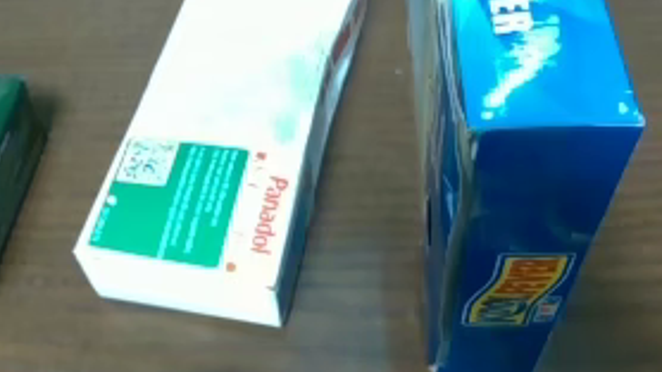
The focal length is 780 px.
Question: Answer this for the image: pixel <413, 227> closer to the camera than pixel <498, 129>? Yes or no?
Answer: No

Question: Which has the lower depth value, pixel <41, 118> or pixel <246, 203>?
Answer: Pixel <246, 203>

Question: Depth of pixel <10, 211> from the viewer?
Answer: About 8.6 inches

Question: Distance, pixel <41, 118> to pixel <413, 227>?
Answer: About 4.7 inches

Question: What's the camera's distance to pixel <48, 127>?
Answer: About 9.5 inches

Question: how far pixel <498, 129> from pixel <246, 203>
Answer: About 3.7 inches

